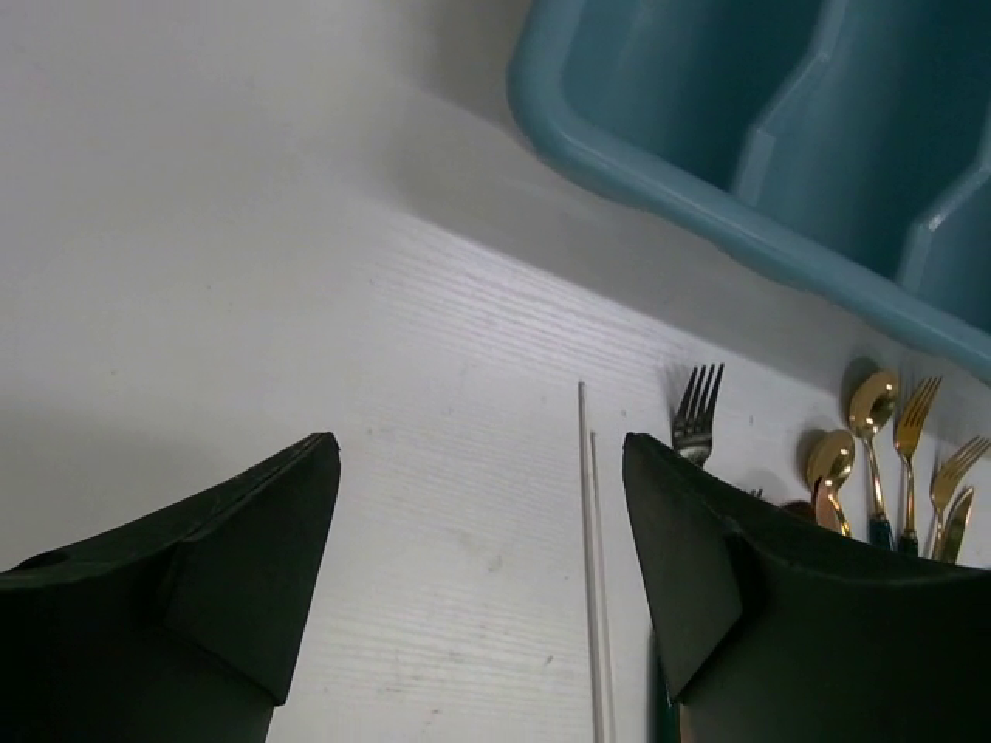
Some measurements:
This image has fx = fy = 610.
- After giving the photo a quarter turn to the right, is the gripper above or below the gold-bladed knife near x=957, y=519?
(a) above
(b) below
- a
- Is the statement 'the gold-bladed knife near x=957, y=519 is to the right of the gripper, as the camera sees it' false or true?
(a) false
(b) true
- b
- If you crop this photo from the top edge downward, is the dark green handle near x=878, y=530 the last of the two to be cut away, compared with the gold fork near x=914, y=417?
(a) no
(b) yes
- b
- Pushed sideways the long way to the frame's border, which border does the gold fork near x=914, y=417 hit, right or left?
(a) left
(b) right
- a
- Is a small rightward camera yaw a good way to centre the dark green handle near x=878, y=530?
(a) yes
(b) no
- a
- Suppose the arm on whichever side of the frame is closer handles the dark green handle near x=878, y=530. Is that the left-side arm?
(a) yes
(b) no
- b
